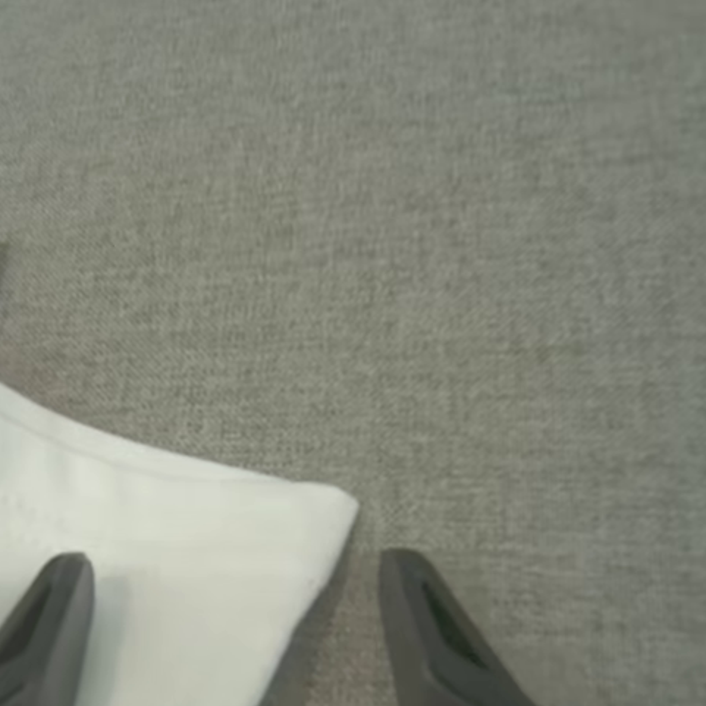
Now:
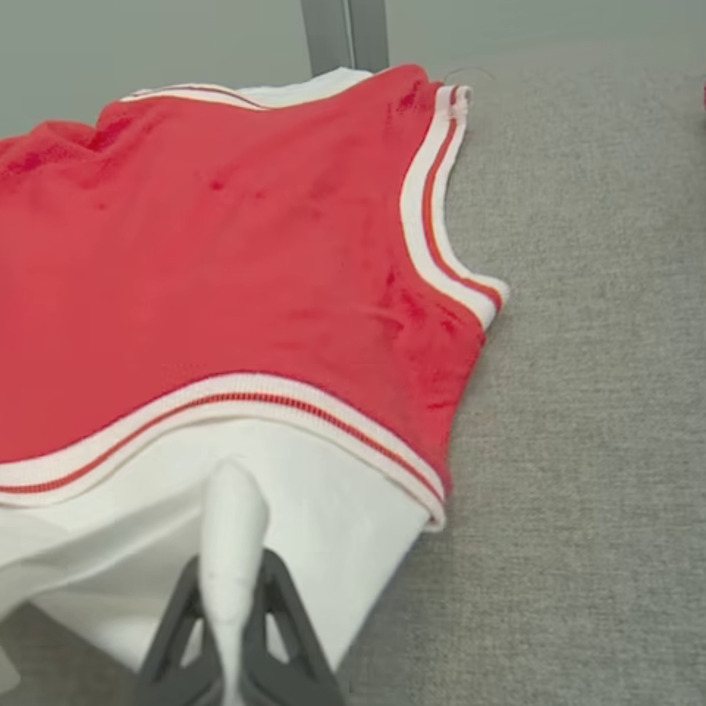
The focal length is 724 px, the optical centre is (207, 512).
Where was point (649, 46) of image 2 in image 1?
out of view
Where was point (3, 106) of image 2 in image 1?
out of view
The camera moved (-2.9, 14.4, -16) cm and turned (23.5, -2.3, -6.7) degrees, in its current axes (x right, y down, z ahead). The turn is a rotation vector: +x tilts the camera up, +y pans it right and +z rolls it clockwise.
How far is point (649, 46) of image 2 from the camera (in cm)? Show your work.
In image 1: out of view, so can't triangulate
Depth by eye ~ 31.2 cm
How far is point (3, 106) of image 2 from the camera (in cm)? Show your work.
In image 1: out of view, so can't triangulate
Depth by eye ~ 69.8 cm
